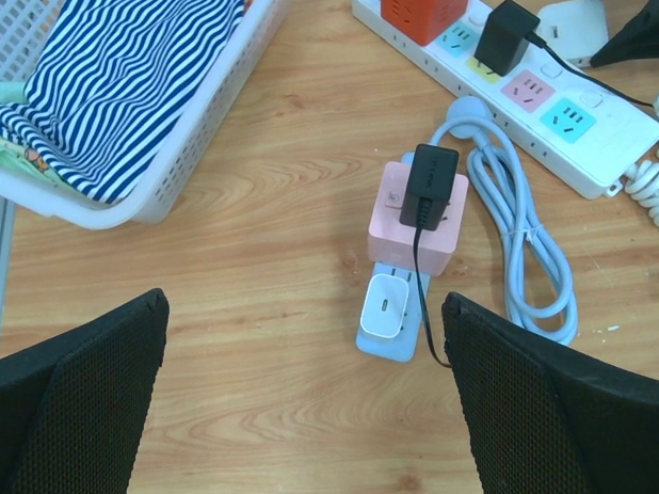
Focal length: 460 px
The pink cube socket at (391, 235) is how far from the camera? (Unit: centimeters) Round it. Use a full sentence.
From the lens, the pink cube socket at (391, 235) is about 31 cm away.
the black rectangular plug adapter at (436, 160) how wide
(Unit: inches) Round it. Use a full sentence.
The real width of the black rectangular plug adapter at (436, 160) is roughly 1 in.
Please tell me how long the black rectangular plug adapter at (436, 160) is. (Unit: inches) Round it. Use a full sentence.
The longest measurement of the black rectangular plug adapter at (436, 160) is around 2 in.
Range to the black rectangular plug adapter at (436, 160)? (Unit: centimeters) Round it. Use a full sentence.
The depth of the black rectangular plug adapter at (436, 160) is 27 cm.
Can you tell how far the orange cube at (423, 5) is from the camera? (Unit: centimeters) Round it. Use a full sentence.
Measured from the camera, the orange cube at (423, 5) is 38 cm away.
